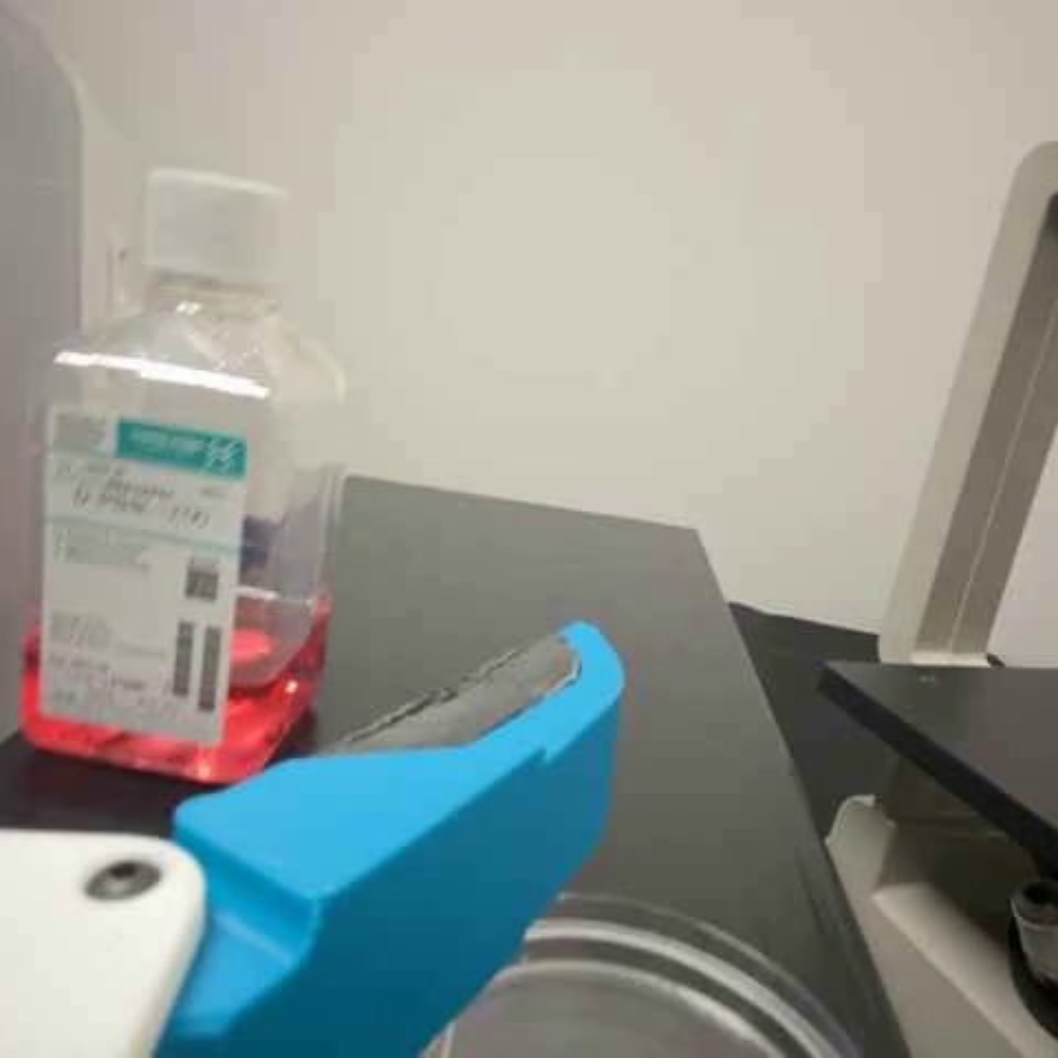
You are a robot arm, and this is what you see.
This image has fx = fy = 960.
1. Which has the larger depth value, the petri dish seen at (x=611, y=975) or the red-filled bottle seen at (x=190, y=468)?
The red-filled bottle.
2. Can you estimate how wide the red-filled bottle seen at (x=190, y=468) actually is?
Approx. 8.8 centimetres.
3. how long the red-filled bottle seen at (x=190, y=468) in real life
Approx. 17.3 centimetres.
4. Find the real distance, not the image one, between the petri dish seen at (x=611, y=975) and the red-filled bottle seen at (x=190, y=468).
Approx. 16.7 centimetres.
